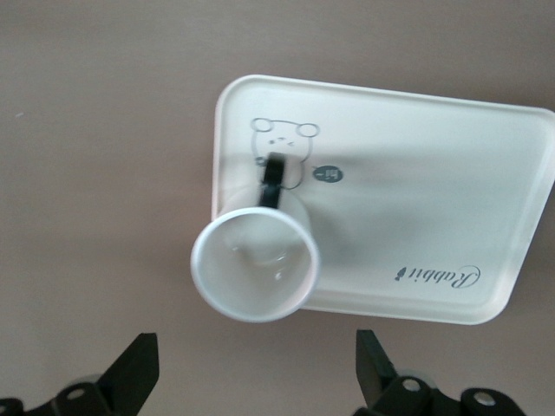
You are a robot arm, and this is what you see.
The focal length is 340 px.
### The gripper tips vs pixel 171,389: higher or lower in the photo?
Higher.

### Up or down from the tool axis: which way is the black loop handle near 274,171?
Up.

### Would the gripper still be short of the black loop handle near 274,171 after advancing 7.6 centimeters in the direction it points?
Yes.

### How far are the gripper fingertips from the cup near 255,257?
~17.6 centimeters.

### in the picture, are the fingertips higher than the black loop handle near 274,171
No.

